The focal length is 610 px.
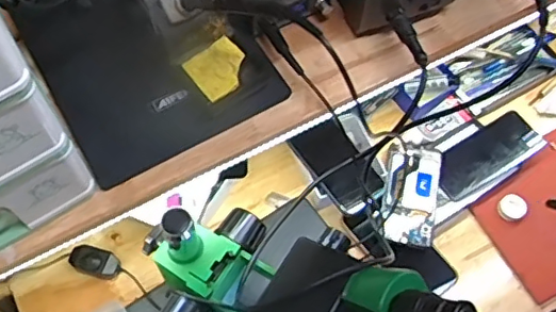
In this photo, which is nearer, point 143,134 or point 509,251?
point 143,134

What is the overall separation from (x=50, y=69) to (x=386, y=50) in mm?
330

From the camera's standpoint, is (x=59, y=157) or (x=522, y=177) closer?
(x=59, y=157)

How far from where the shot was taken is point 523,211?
0.814m

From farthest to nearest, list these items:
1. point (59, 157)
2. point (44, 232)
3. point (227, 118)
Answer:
point (227, 118)
point (44, 232)
point (59, 157)

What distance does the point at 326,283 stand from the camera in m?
0.519

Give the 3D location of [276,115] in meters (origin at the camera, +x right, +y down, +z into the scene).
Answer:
(-0.002, -0.038, 0.578)

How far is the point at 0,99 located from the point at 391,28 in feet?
1.231

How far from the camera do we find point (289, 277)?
1.767ft

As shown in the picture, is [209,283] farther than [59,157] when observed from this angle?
Yes

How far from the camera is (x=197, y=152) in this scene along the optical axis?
1.812 feet

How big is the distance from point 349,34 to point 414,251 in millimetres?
311

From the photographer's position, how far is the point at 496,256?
0.805 metres

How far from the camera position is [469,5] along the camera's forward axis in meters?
0.639

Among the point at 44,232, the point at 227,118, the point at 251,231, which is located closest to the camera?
the point at 44,232

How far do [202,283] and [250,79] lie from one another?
0.208 m

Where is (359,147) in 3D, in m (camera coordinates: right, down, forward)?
(0.115, -0.012, 0.865)

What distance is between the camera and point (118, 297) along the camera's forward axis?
2.554 ft

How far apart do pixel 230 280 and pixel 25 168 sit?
0.804 ft

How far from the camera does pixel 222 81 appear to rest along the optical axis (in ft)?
1.827

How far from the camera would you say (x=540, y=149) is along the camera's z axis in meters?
0.850

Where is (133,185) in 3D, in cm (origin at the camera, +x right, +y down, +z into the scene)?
(-12.9, 2.7, 54.2)

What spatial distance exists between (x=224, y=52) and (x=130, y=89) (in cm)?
10.6
